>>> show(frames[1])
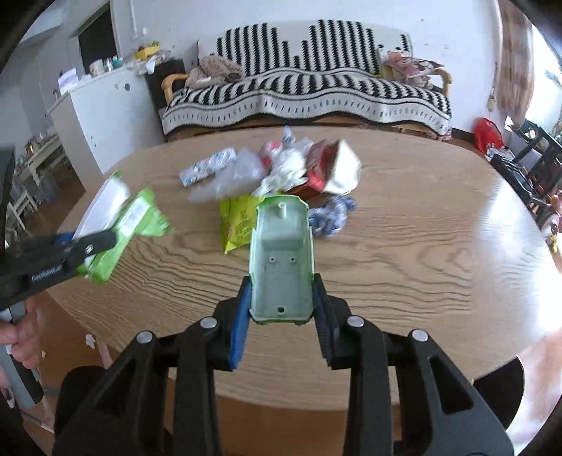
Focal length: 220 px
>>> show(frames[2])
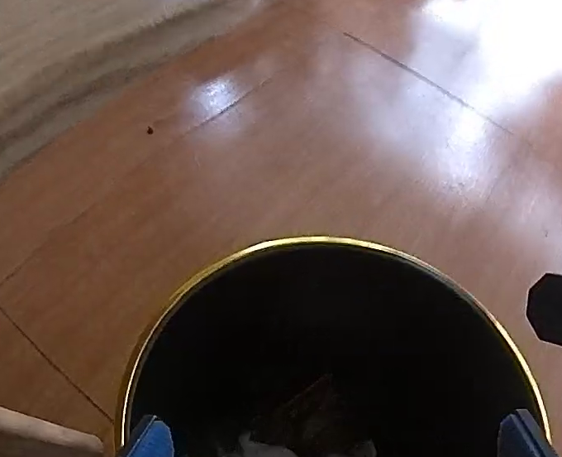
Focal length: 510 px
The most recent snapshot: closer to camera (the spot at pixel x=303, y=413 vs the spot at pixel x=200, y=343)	The spot at pixel x=200, y=343
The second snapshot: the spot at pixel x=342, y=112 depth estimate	0.819 metres
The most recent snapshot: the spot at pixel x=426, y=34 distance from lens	1.066 metres
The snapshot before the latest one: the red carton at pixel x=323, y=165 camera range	0.263 metres
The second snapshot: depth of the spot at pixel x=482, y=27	1.171 metres
